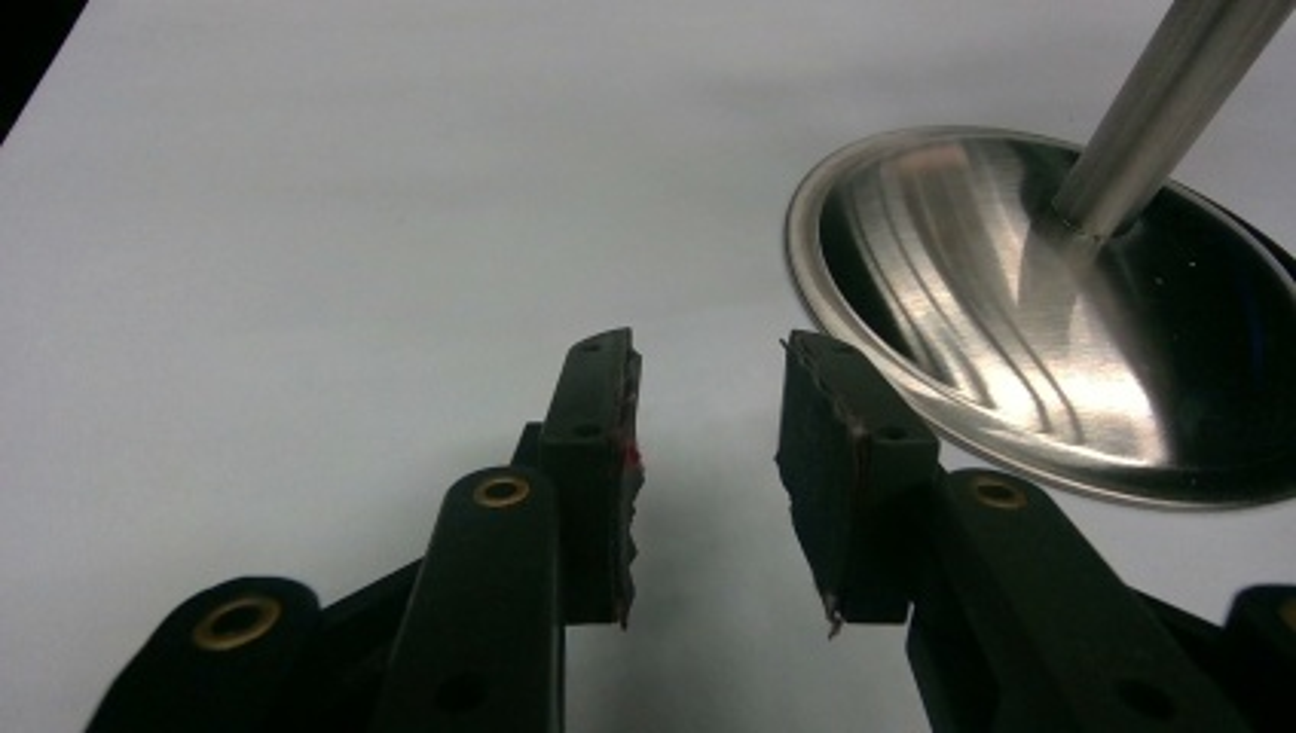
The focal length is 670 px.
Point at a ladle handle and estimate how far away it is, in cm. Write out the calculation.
Position in the image: (1211, 35)
Edge pixels: (1131, 75), (1202, 128)
Size in the image = √((1202 - 1131)² + (128 - 75)²) = 89 px
True size ≈ 1.9 cm
Distance = focal length · true size / size in the image = 670 · 1.9 / 89 = 14.3 cm
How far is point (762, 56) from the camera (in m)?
0.265
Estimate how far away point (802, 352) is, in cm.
9.4
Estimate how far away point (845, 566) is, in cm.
7.6
